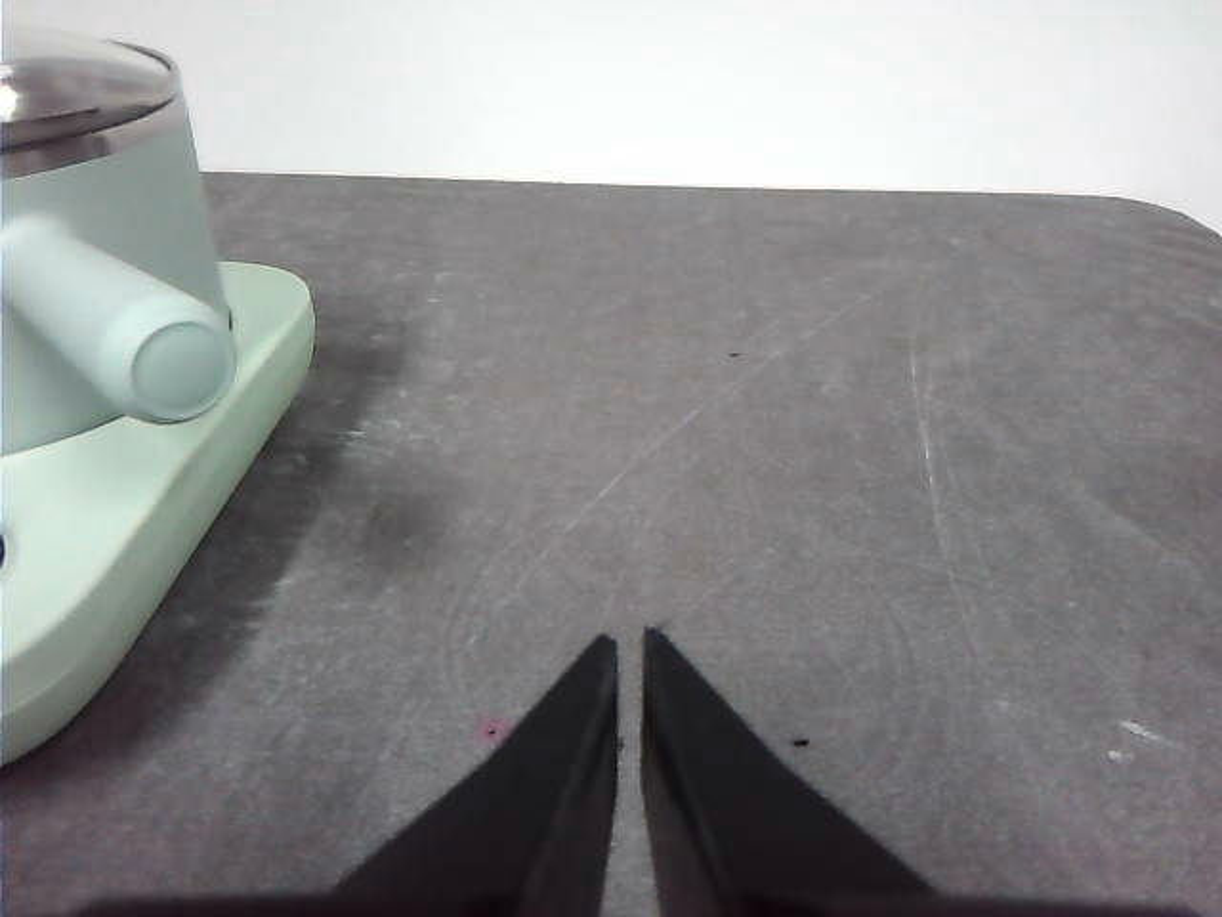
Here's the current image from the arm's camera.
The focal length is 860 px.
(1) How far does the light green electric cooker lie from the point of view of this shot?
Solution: Roughly 0.195 m.
